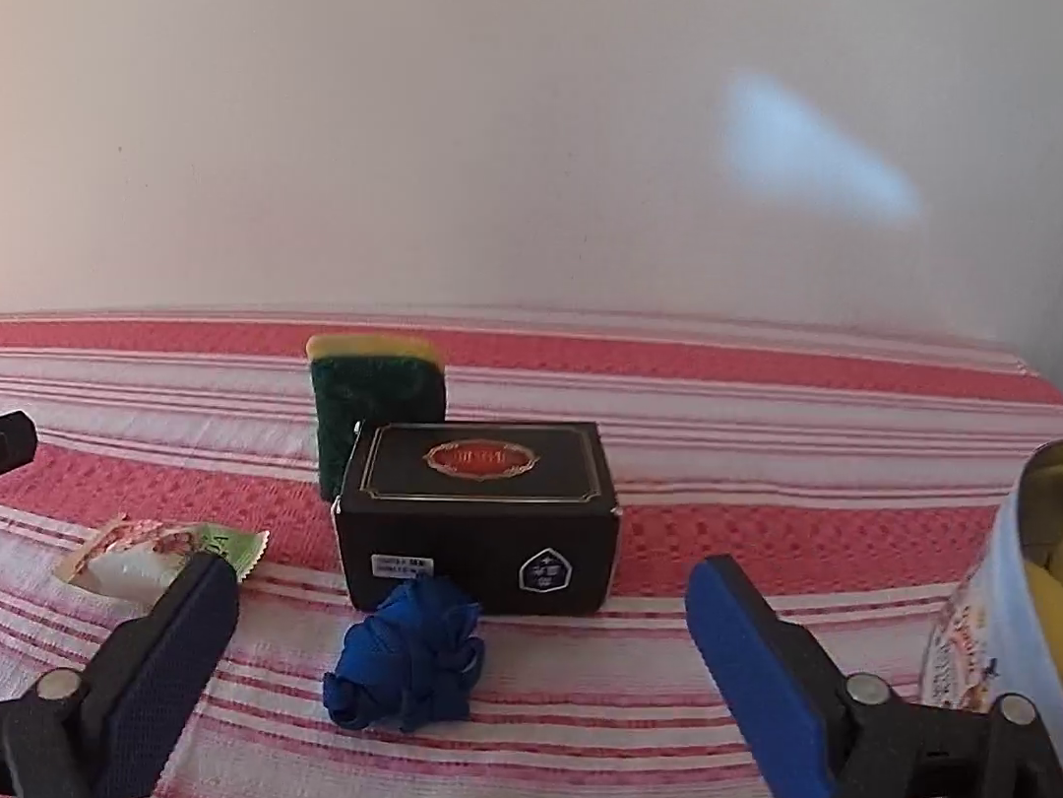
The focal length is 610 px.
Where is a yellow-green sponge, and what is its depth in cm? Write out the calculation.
Position in the image: (375, 402)
Edge pixels: (317, 419), (446, 407)
Span in pixels = sqrt((446 - 317)^2 + (419 - 407)^2) = 130 px
True span: about 4.8 cm
Depth = focal length * true span / span in pixels = 610 * 4.8 / 130 = 22.5 cm
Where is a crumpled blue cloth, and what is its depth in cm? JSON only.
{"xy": [409, 658], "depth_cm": 15.1}
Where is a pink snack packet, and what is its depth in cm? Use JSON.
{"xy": [158, 555], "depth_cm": 18.5}
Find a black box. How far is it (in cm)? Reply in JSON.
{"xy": [478, 515], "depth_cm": 17.1}
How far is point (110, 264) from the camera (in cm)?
42.8
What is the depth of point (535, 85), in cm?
35.1
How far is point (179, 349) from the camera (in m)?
0.375
